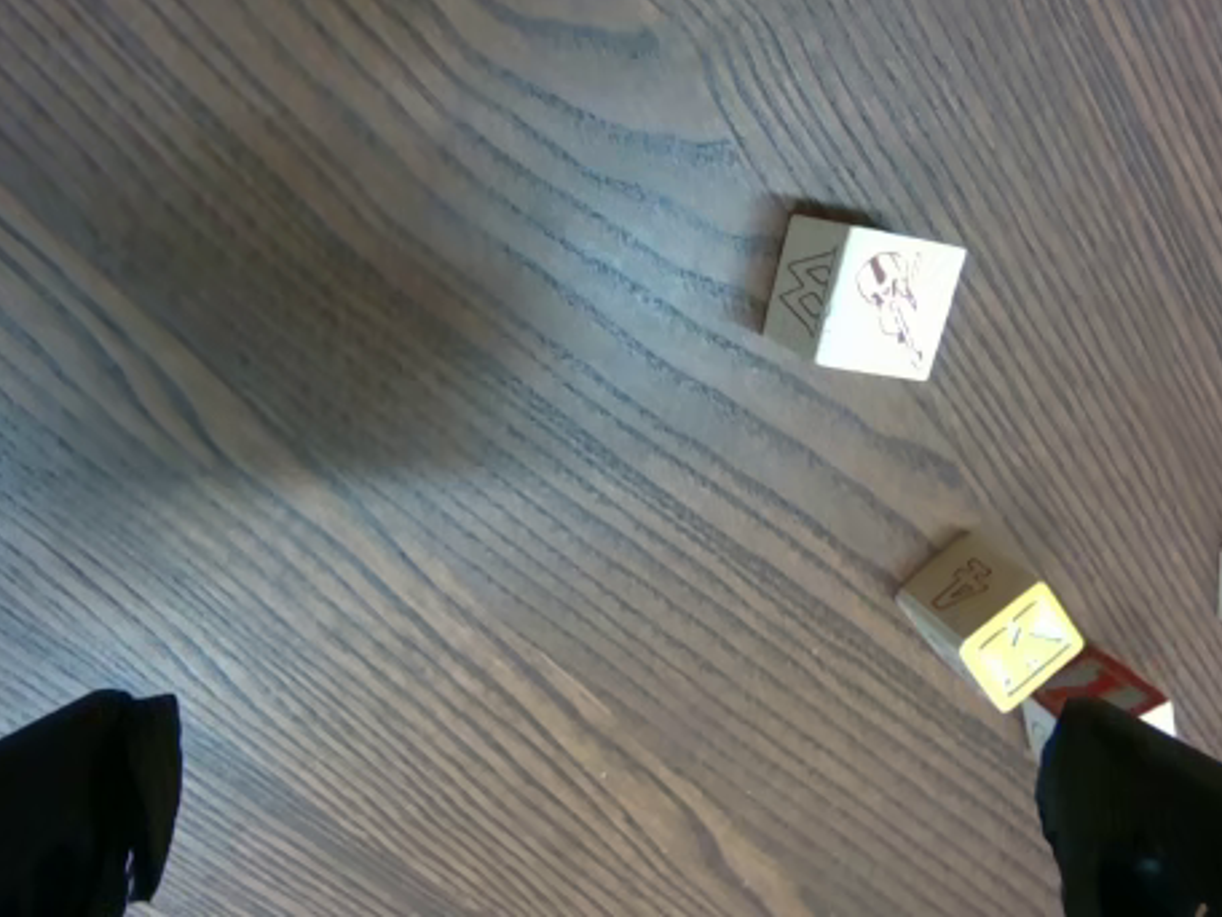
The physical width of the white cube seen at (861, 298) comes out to 3.8 centimetres.
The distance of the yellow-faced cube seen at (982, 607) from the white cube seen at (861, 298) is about 9.7 centimetres.
